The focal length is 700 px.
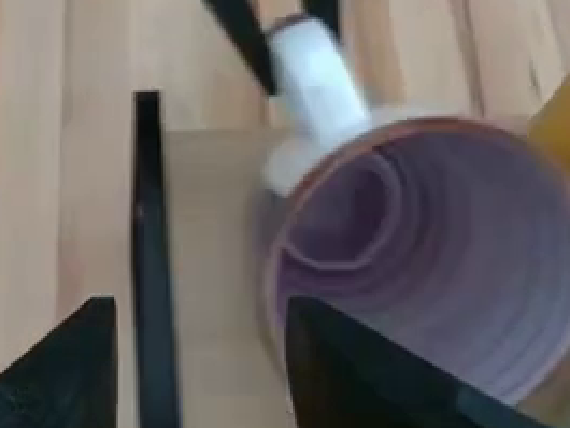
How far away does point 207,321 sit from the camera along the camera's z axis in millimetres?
275

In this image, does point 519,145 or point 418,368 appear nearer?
point 418,368

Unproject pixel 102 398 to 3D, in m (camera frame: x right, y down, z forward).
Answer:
(-0.022, 0.023, 0.082)

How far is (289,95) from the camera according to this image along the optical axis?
19.2 centimetres

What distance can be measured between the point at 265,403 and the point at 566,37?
38.9 centimetres

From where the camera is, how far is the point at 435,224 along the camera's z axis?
0.202 meters

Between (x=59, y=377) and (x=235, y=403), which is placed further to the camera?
(x=235, y=403)

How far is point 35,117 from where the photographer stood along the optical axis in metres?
0.441

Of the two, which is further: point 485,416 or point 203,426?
point 203,426

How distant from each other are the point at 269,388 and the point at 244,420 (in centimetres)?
1.6

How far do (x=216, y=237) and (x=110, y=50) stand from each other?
237 mm

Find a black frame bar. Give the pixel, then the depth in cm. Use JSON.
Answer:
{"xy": [149, 274], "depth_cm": 24.2}

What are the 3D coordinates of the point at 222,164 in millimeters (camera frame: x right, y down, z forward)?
(-27, -21, 297)

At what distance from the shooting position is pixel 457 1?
1.743 ft

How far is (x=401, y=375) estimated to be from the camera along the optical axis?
82mm

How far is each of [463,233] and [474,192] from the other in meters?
0.011

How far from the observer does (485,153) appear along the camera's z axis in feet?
0.621

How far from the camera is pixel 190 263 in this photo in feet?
0.920
